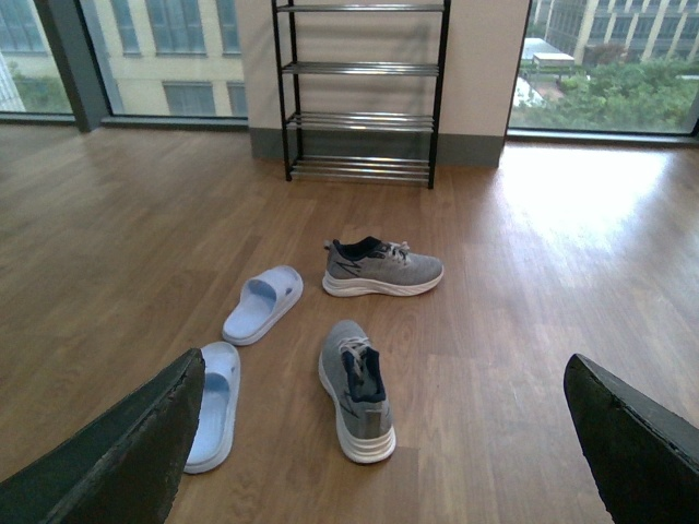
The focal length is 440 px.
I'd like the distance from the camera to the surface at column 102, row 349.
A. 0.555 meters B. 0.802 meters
B

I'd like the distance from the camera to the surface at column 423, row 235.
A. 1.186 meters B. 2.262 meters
A

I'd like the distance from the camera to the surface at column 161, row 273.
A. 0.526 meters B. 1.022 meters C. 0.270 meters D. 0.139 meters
B

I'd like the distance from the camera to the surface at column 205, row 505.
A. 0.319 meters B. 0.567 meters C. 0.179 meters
B

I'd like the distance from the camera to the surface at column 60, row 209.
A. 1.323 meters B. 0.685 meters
A

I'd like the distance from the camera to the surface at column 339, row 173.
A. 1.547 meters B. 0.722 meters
A

